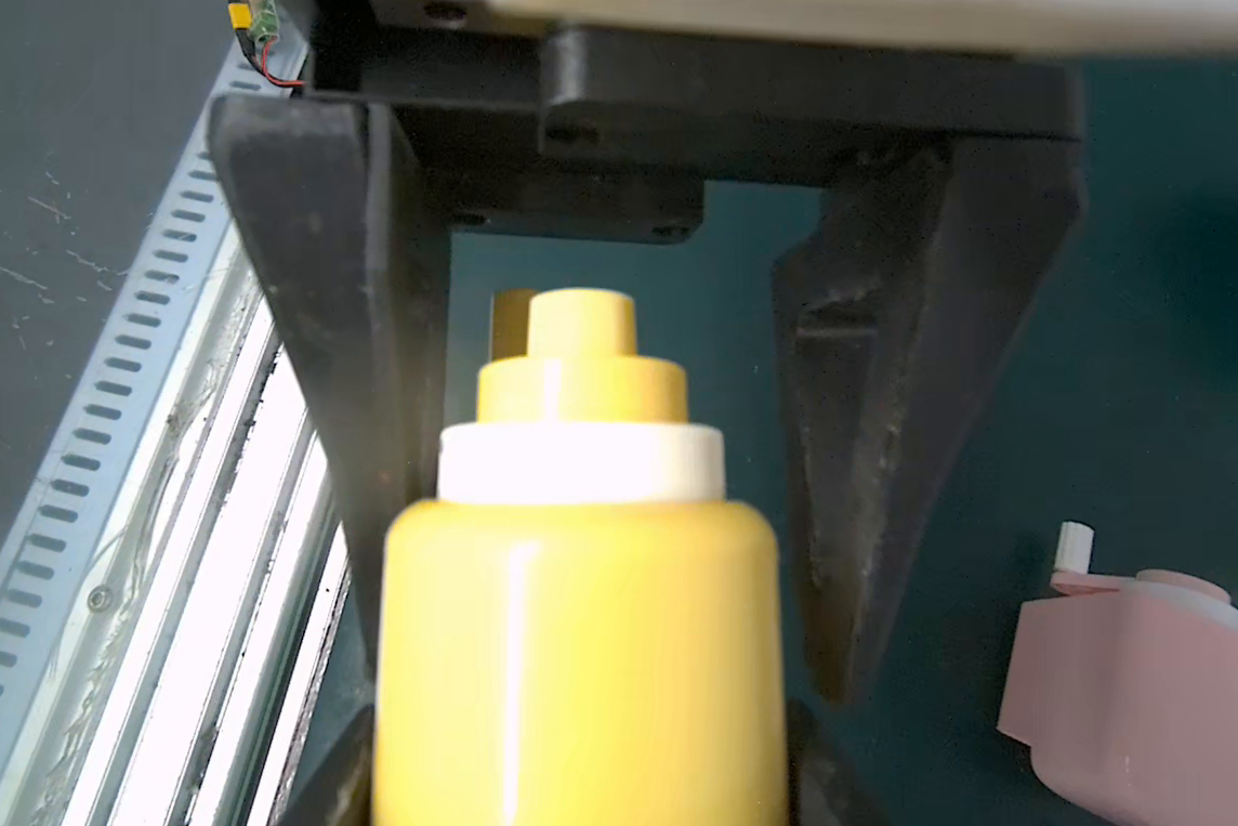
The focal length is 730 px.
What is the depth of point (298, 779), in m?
0.29
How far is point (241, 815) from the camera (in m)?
0.29
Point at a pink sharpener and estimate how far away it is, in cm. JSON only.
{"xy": [1146, 711], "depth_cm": 23.7}
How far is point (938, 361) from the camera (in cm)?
9.3
